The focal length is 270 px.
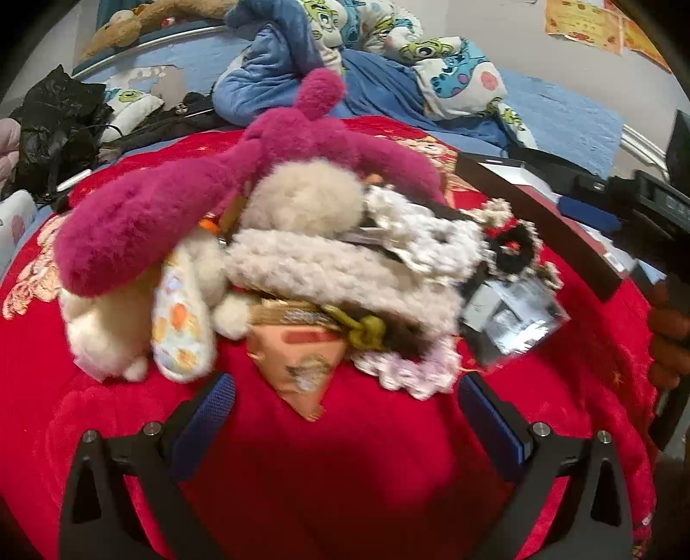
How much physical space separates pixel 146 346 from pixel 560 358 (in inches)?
10.37

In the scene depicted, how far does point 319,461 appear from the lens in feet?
0.319

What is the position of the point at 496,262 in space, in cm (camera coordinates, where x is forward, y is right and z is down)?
(16.3, 10.6, -2.2)

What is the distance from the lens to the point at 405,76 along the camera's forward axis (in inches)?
27.70

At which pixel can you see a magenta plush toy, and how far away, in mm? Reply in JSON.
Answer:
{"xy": [142, 224], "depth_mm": 69}

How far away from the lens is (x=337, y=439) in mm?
105

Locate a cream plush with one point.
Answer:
(108, 332)

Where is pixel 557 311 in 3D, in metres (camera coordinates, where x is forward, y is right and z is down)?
(0.135, 0.143, 0.011)

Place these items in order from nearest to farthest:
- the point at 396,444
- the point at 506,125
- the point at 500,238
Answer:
1. the point at 396,444
2. the point at 500,238
3. the point at 506,125

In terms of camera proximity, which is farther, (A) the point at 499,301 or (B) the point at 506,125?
(B) the point at 506,125

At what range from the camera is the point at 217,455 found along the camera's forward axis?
0.301 feet

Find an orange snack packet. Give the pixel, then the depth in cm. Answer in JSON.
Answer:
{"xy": [298, 362], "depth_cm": 10.6}

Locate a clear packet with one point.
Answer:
(513, 319)

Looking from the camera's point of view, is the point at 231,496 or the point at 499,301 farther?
the point at 499,301

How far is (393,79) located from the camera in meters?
0.689

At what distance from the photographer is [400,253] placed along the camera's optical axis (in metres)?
0.106

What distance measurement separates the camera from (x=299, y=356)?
0.348ft

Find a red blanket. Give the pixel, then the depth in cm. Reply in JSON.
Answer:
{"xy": [345, 465], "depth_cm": 9.7}

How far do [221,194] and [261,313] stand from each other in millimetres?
68

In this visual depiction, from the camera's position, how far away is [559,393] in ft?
0.395

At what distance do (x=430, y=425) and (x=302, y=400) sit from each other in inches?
2.45

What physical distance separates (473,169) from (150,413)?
0.456 meters
